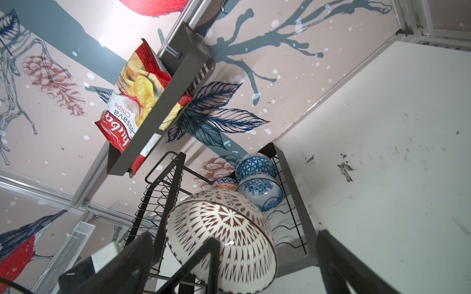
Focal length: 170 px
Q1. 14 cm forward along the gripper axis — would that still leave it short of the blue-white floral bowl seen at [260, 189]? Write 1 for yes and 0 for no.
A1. 1

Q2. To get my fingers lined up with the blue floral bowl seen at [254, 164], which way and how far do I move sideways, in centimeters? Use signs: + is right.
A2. +5.7

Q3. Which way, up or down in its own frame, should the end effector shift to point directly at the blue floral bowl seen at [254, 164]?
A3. down

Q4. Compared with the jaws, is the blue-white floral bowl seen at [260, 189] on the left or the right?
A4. right

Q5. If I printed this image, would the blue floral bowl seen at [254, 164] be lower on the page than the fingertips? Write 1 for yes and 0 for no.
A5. 0

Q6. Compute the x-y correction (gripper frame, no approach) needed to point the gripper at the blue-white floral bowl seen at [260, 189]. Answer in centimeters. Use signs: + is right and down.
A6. (+7.8, +22.7)

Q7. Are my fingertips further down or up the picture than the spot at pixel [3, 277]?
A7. up

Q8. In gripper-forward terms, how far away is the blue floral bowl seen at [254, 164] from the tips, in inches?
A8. 12.3

